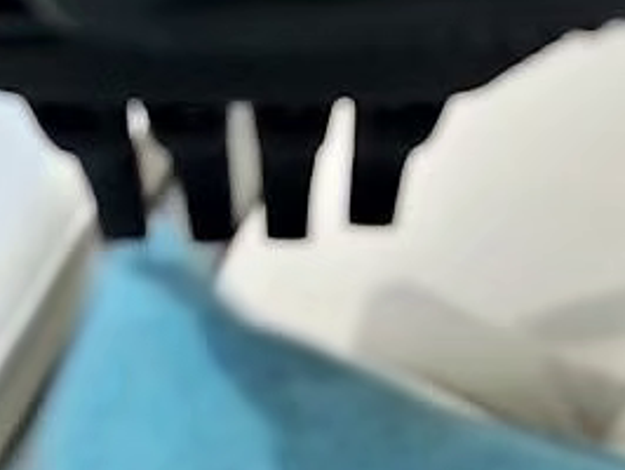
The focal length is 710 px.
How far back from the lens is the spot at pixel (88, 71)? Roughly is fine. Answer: Approximately 7 centimetres.
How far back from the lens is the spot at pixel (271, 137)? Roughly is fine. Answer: Approximately 12 centimetres.
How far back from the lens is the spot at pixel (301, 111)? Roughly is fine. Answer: Approximately 11 centimetres.
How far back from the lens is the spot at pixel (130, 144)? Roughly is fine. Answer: Approximately 12 centimetres.
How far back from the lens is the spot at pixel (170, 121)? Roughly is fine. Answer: Approximately 11 centimetres.
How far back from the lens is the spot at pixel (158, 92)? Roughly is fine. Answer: Approximately 8 centimetres.
